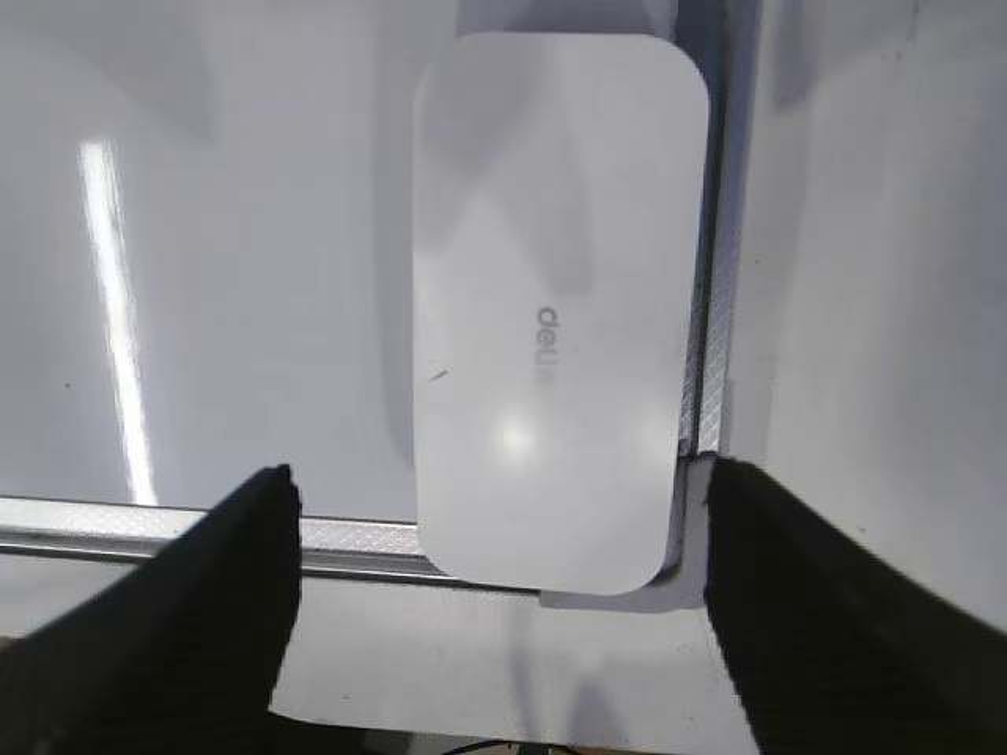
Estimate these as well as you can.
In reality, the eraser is 2.4 in wide.
